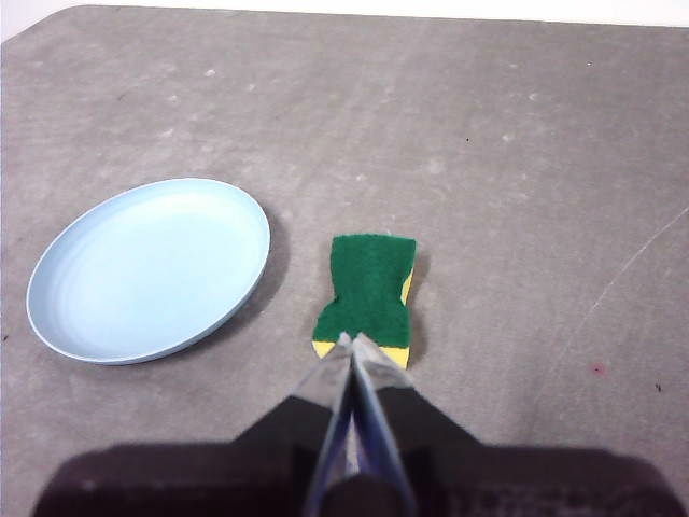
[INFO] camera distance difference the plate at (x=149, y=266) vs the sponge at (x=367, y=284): 2.8 inches
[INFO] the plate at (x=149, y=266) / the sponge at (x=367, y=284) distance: 7.9 inches
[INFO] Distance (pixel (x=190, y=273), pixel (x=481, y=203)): 10.5 inches
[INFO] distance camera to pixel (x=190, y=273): 16.3 inches
